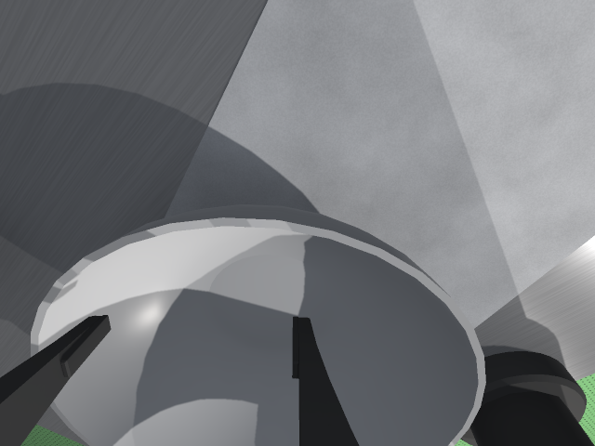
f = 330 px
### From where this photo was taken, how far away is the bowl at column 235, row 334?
21.6 centimetres.

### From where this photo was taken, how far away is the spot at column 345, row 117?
14.9 centimetres.

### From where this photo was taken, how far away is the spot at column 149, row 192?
17.2 centimetres.

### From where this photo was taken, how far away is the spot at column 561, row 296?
19.8 centimetres.

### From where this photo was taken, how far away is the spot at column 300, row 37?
13.4 centimetres.

